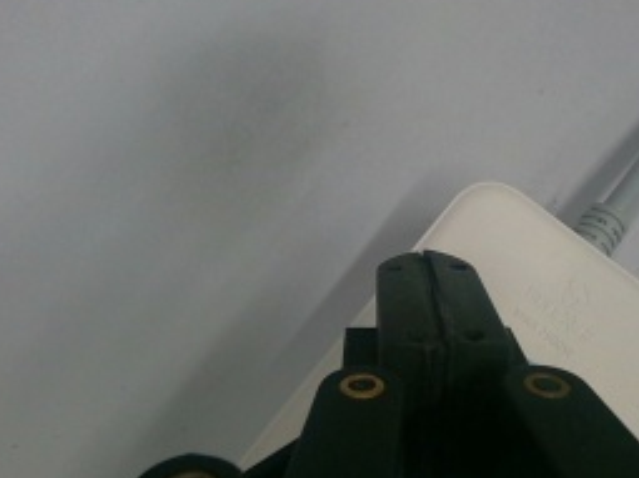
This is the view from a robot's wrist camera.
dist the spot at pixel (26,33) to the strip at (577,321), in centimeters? 18.1 centimetres
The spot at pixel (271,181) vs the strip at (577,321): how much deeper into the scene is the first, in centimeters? 4.4 centimetres
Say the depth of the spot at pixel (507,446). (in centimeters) 6.8 centimetres
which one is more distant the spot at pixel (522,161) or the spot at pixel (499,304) the spot at pixel (522,161)
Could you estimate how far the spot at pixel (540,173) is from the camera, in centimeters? 16.4 centimetres
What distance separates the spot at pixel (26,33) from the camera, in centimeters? 17.9 centimetres
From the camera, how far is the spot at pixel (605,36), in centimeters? 18.0 centimetres
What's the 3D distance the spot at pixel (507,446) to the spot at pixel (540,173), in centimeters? 11.6 centimetres
